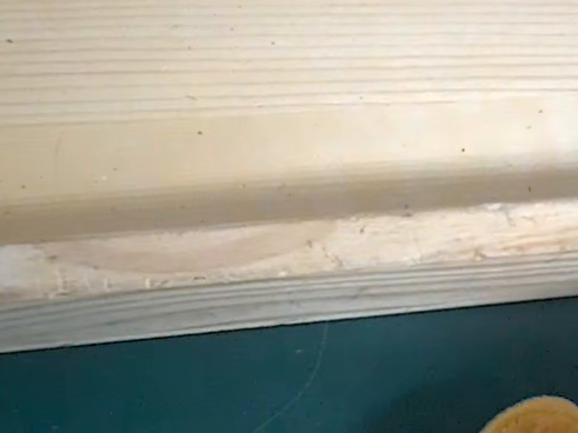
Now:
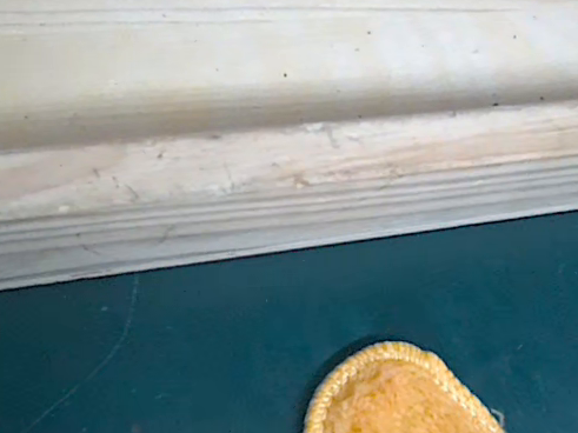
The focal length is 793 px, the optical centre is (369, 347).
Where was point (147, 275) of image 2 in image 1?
[335, 324]
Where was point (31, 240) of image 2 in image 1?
[251, 296]
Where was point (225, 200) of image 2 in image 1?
[413, 269]
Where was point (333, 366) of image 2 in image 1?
[495, 415]
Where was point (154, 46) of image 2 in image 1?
[352, 124]
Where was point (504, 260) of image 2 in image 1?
out of view
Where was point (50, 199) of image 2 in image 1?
[272, 265]
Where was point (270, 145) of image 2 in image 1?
[454, 222]
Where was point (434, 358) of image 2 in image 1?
out of view
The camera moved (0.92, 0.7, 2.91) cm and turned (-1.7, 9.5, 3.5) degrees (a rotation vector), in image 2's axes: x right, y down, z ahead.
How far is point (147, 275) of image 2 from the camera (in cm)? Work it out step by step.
Match in image 1: (335, 324)
Lens distortion: small
Corrected for the turn = (335, 324) rotated by (1.7, -9.5, -3.5) degrees = (199, 306)
Shift in x = 199 - 147 = 52 px
Pixels from centre = 199 - 369 = -170 px
Depth = (focal length * move right - pixels from centre * move ahead) / shift = (793 * 0.92 - (-170) * 2.91) / 52 = (729.56 - (-494.7)) / 52 = 1224.26 / 52 = 23.5 cm
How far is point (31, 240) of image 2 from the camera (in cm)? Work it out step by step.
Match in image 1: (251, 296)
Lens distortion: small, but non-square pixels can throw off triangulation
Depth: about 19.3 cm
